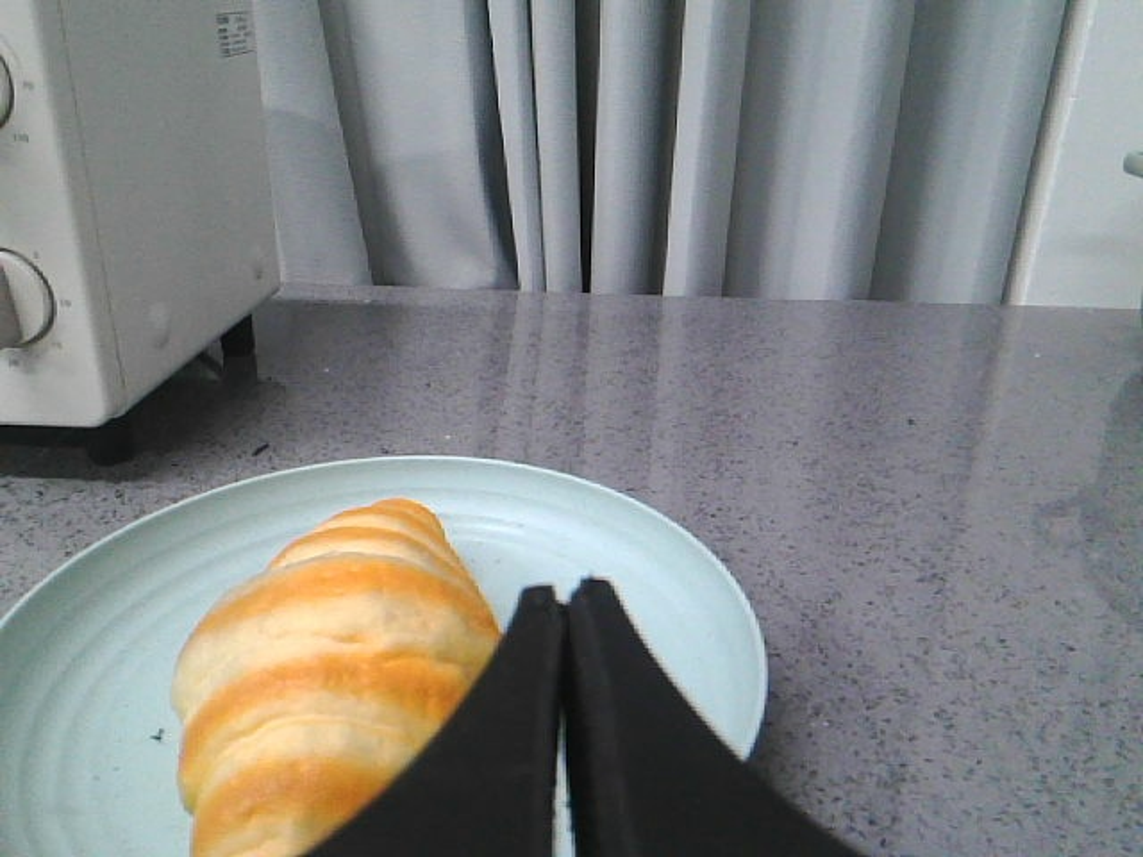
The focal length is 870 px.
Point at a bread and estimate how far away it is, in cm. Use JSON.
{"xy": [331, 670], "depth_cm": 19.6}
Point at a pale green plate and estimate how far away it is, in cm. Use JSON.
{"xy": [661, 591], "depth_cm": 27.1}
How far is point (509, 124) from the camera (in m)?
0.618
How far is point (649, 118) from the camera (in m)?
0.630
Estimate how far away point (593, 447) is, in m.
0.402
